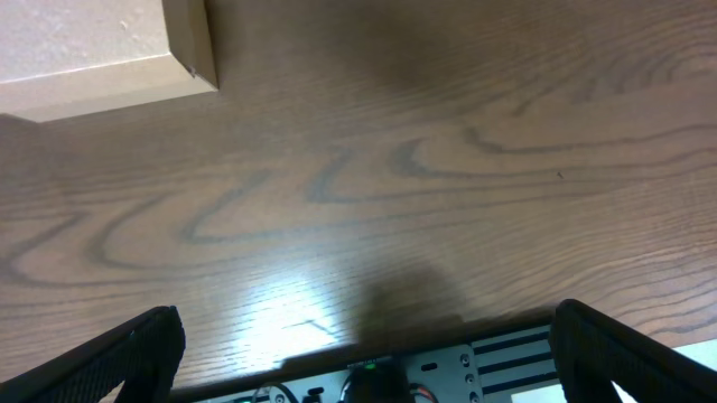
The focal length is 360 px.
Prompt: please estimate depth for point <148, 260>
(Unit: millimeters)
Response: Approx. 374 millimeters

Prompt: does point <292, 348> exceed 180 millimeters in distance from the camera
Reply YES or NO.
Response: YES

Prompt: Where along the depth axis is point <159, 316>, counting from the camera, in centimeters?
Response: Approx. 8.7 centimeters

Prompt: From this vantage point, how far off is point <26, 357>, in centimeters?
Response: Approx. 37.3 centimeters

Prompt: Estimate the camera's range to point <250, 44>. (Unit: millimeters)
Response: Approx. 374 millimeters

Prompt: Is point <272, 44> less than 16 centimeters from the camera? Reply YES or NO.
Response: NO

